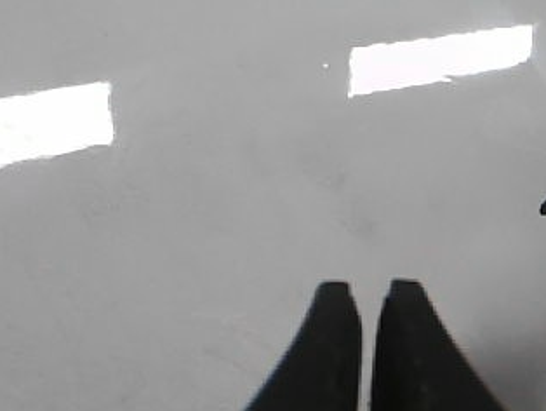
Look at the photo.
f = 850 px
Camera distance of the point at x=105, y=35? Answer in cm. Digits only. 32.0
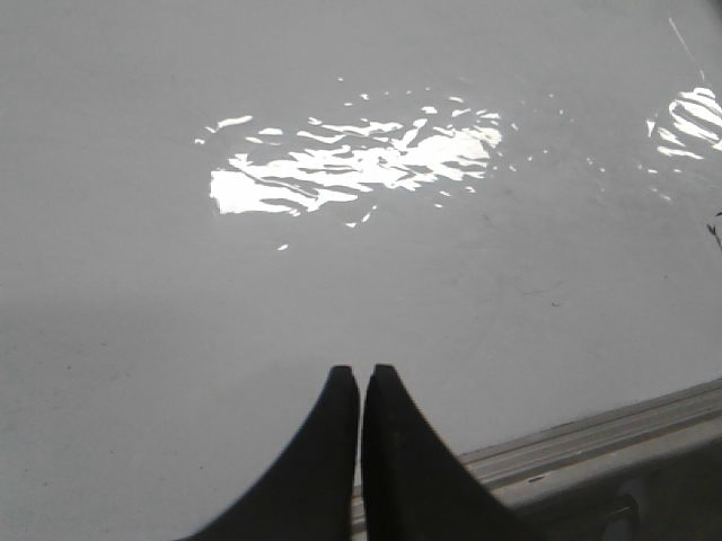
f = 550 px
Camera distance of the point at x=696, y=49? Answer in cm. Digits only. 25.1
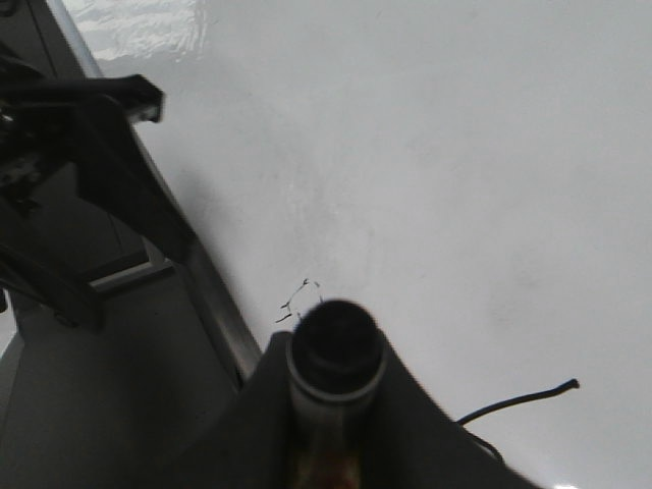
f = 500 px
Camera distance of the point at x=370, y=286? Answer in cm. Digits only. 29.5
